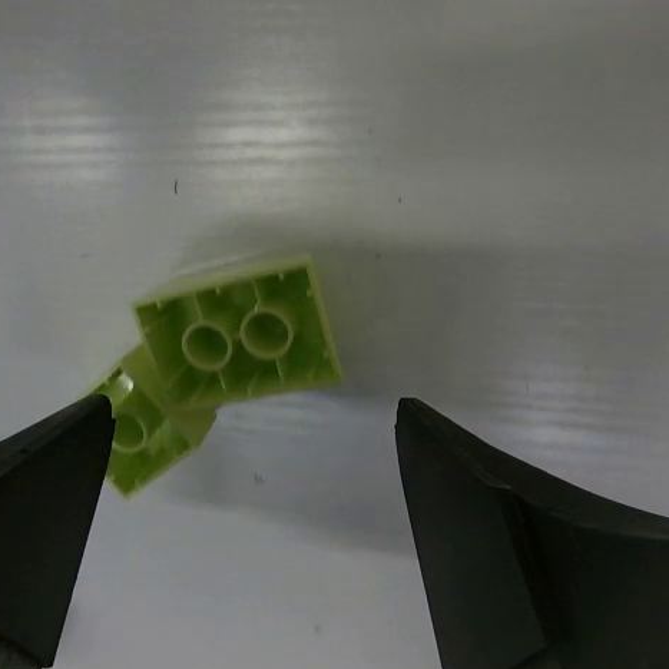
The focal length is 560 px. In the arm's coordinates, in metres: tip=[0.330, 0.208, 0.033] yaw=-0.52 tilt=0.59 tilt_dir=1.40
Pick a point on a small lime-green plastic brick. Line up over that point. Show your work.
Small lime-green plastic brick: pixel (237, 334)
Going straight down, the gripper lands at: (267, 384)
Error right in the image ≈ -0.003 m
Error up in the image ≈ 0.021 m
Image right, in the arm's axes = (cos(yaw), sin(yaw)) = (cos(-0.52), sin(-0.52)) = (0.868, -0.497)
Image up, in the arm's axes = (-sin(yaw), cos(yaw)) = (0.497, 0.868)
Move = error right × image right + error up × image up = -0.003 × (0.868, -0.497) + 0.021 × (0.497, 0.868) = (0.008, 0.020) m
Goal = tip + move = (0.330, 0.208) + (0.008, 0.020) = (0.338, 0.228) m
Distance to move = √(0.008² + 0.020²) = 0.022 m
Lined up to begin with (within 0.02 m)? 0.022 ≥ 0.02, so no
